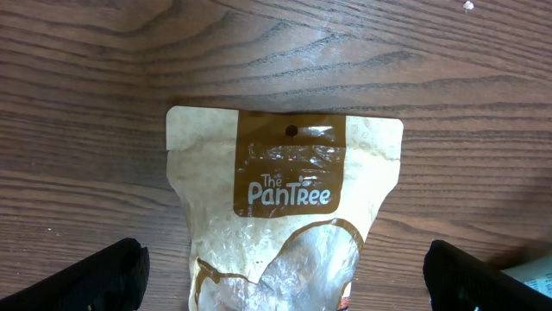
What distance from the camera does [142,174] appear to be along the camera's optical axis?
0.192 m

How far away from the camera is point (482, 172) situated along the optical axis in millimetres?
223

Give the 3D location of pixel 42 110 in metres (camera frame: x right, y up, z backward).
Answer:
(-0.146, 0.028, -0.172)

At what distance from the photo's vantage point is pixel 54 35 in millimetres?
159

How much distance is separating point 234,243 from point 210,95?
0.096m

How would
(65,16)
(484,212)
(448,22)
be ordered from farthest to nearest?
1. (484,212)
2. (448,22)
3. (65,16)

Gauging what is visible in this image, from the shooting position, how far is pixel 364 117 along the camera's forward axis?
184mm

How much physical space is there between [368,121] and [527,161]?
14.9cm

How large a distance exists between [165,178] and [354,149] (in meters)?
0.131

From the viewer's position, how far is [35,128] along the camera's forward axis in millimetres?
175

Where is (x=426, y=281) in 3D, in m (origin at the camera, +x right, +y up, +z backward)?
(0.050, -0.042, -0.094)

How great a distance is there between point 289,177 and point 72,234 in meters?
0.165

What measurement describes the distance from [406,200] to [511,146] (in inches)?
3.57

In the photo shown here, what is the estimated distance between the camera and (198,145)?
6.77 inches

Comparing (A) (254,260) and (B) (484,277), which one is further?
(A) (254,260)

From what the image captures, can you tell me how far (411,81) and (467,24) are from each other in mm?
49

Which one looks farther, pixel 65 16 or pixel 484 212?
pixel 484 212

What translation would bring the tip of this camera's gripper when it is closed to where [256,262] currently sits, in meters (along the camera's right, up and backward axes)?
(-0.013, -0.036, -0.088)

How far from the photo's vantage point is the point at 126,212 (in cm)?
20.1

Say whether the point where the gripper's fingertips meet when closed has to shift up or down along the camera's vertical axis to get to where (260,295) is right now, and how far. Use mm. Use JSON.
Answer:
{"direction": "down", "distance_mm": 63}

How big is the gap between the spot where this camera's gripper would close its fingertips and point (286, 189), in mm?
80

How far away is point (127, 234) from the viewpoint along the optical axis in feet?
0.680

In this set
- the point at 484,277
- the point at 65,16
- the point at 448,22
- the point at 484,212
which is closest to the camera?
the point at 484,277

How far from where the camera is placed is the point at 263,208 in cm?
17.4

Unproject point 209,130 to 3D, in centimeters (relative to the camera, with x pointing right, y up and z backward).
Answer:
(-4.2, 1.5, -17.2)

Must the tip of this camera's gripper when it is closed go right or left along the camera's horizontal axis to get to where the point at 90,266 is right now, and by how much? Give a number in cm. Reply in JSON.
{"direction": "left", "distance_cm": 4.7}

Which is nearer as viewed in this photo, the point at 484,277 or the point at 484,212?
the point at 484,277
